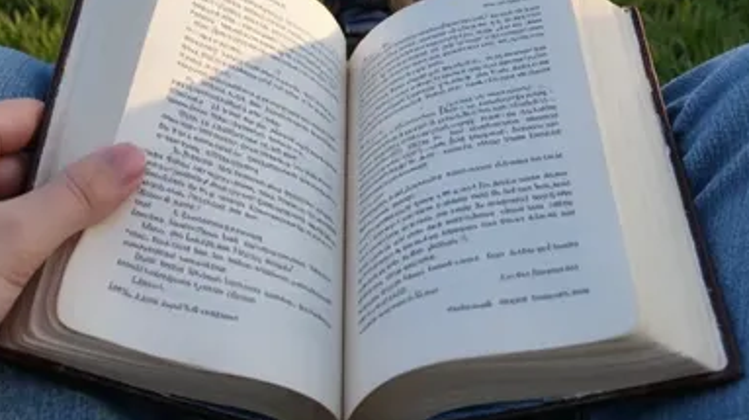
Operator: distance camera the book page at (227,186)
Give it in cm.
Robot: 53.4 cm
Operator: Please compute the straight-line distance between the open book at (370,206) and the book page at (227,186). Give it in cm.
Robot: 6.5 cm
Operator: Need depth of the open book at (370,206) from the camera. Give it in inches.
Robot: 22.2 in
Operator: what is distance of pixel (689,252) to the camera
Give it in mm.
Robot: 516 mm
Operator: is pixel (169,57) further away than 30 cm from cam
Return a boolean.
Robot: True
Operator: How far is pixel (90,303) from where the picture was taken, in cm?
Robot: 48.4 cm
